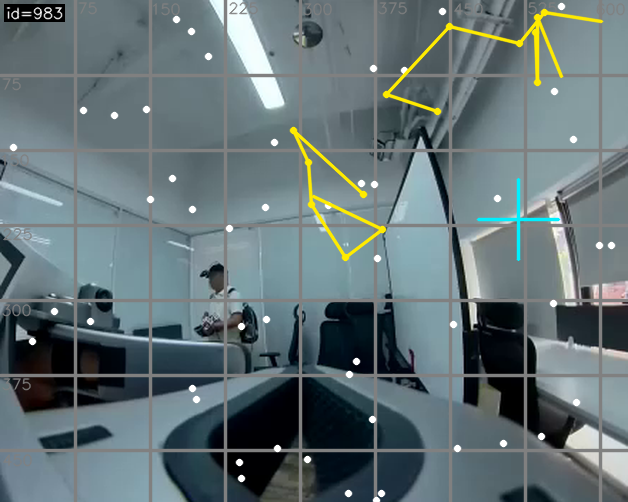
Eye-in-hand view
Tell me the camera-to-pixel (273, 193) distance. 9.5 feet
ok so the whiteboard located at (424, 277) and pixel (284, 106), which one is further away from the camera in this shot pixel (284, 106)
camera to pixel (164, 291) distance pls 7.9 feet
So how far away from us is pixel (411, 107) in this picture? 6.6 feet
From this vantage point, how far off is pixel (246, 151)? 10.1 feet
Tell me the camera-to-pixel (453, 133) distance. 7.1 feet
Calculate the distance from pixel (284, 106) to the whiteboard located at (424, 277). 8.8 feet
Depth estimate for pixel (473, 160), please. 6.3 feet
